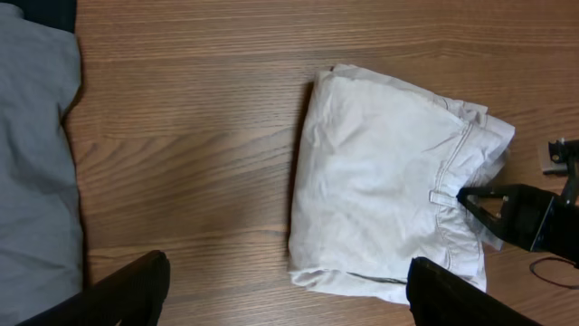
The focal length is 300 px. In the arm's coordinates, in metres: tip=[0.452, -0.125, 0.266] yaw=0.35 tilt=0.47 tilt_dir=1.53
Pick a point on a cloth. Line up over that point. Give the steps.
Cloth: pixel (401, 144)
Where the gripper would land: (248, 185)
Gap right in the picture ≈ 0.178 m
Gap up in the picture ≈ 0.052 m
Picture right, in the arm's axes = (cos(yaw), sin(yaw)) = (cos(0.35), sin(0.35)) = (0.939, 0.343)
Picture up, in the arm's axes = (-sin(yaw), cos(yaw)) = (-0.343, 0.939)
Move = gap right · picture right + gap up · picture up = 0.178 · (0.939, 0.343) + 0.052 · (-0.343, 0.939) = (0.149, 0.110) m
Goal = tip + move = (0.452, -0.125) + (0.149, 0.110) = (0.601, -0.015) m
Distance to move = √(0.149² + 0.110²) = 0.185 m
Lined up to begin with (within 0.02 m)? 0.185 ≥ 0.02, so no
